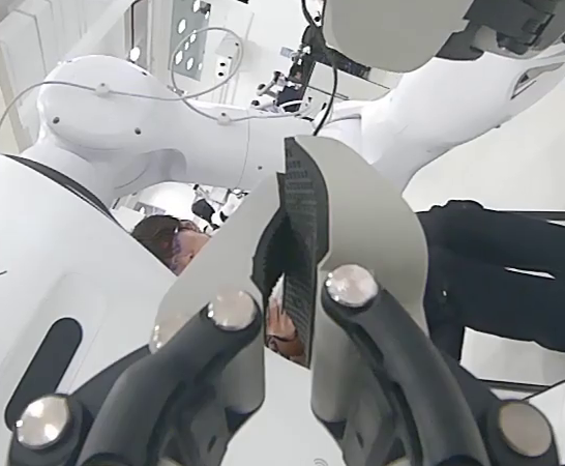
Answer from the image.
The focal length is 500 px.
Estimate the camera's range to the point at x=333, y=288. 3.1 inches
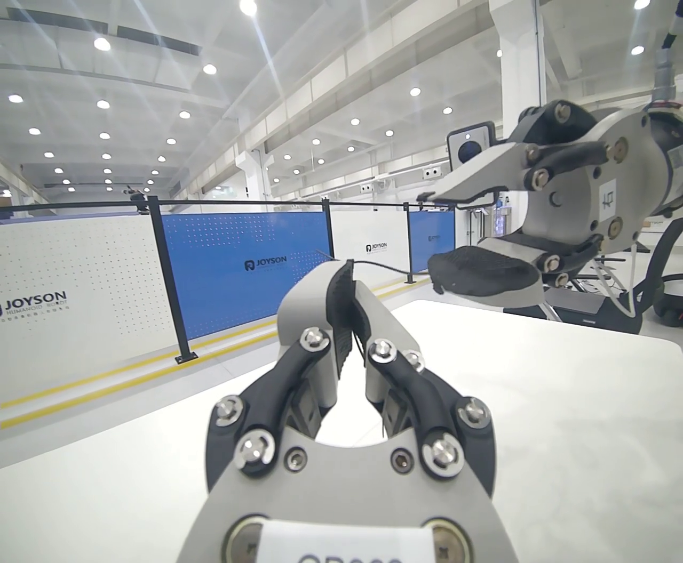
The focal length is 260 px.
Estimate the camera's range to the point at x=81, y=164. 203.1 inches
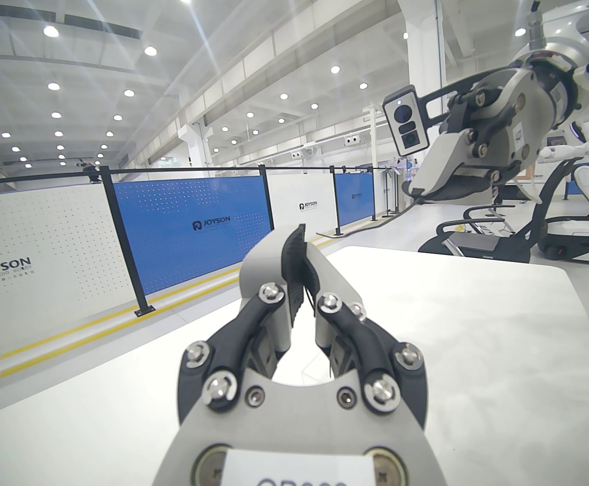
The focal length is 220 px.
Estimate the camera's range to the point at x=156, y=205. 74.1 inches
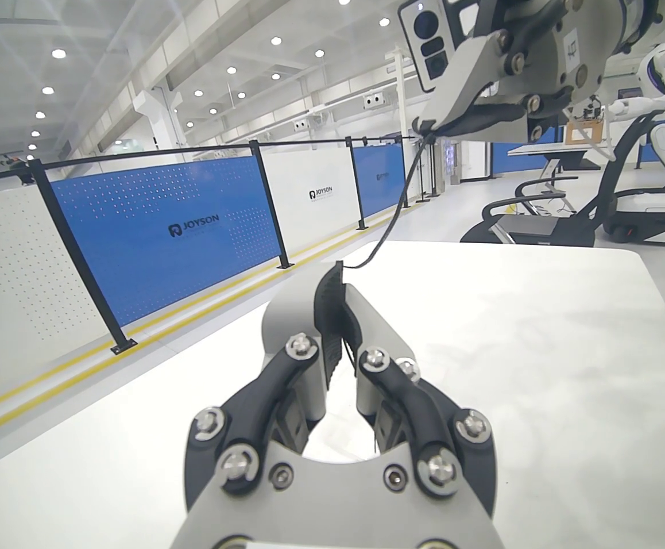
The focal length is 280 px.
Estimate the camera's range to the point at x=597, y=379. 9.4 inches
